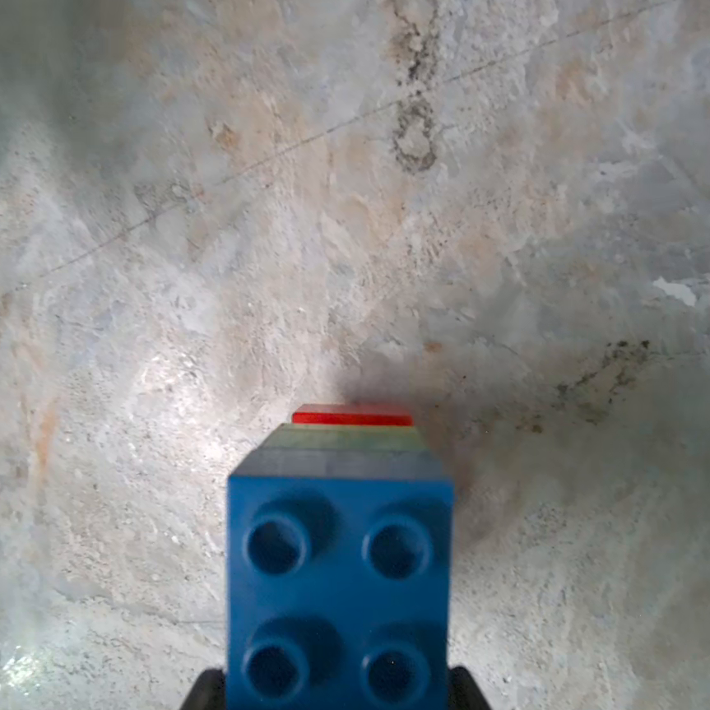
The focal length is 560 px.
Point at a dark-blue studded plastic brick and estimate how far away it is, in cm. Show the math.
Location: (340, 499)
Opposite edges: (228, 653), (444, 655)
Size in the image = sqrt((444 - 228)**2 + (655 - 653)**2) = 216 px
Real size ~ 3.0 cm
Distance from the camera = focal length * real size / size in the image = 560 * 3.0 / 216 = 7.8 cm
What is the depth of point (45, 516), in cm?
20.0
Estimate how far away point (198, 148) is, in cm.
17.4
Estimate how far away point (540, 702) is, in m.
0.16
